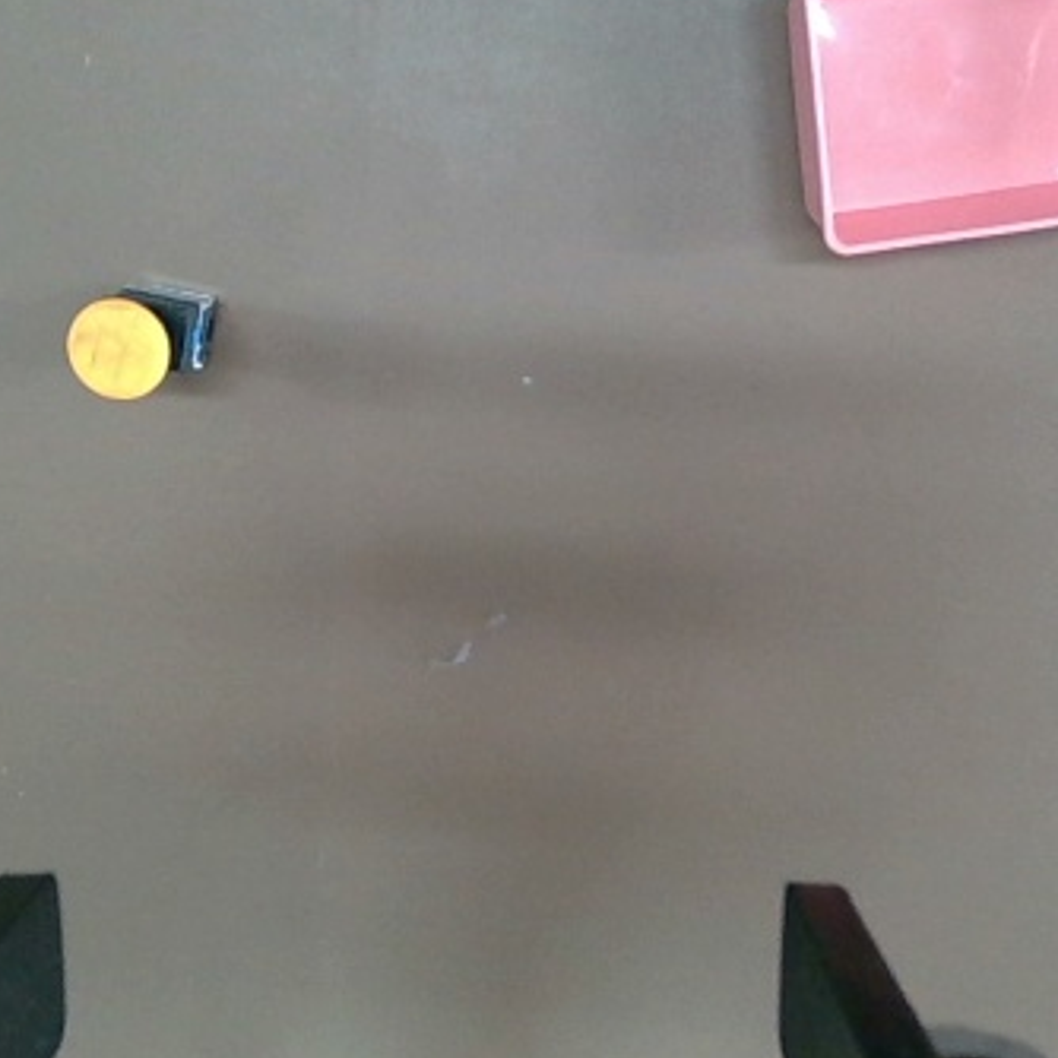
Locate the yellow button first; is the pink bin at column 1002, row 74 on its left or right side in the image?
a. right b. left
a

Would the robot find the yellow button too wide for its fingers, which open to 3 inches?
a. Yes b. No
b

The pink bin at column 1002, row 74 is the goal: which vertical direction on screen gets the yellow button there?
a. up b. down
a

